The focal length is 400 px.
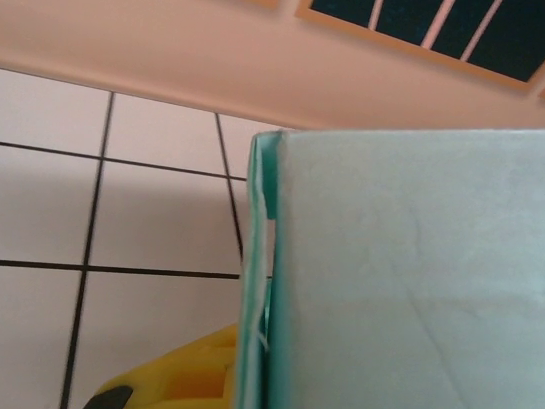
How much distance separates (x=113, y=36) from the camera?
35.8 cm

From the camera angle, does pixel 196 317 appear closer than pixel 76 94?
Yes

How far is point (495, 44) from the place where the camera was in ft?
1.475

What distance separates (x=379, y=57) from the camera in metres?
0.431

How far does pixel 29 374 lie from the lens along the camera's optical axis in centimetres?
17.6

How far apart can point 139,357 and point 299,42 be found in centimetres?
32.9

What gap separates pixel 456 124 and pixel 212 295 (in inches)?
16.58

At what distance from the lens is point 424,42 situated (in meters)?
0.430

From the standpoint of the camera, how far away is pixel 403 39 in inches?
16.62

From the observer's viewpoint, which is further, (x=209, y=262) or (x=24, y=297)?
(x=209, y=262)

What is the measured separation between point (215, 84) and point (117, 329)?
0.931ft

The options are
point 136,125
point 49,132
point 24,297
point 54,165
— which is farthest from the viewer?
point 136,125

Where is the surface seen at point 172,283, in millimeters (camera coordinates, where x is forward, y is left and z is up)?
(239, 61, -48)

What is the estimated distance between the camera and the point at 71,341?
19.3 centimetres

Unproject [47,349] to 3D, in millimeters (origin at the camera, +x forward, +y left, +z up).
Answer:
(186, 109, -70)

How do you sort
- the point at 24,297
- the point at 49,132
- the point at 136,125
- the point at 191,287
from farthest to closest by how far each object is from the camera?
the point at 136,125 → the point at 49,132 → the point at 191,287 → the point at 24,297

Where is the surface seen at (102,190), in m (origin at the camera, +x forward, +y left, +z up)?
(0.270, 0.118, 0.010)

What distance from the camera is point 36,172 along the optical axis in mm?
260

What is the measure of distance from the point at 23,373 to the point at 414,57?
1.469 feet

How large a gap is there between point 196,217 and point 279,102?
0.209m

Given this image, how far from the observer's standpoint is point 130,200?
27.3cm

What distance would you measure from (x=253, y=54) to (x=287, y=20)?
46 millimetres

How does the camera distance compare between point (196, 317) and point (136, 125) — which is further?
point (136, 125)
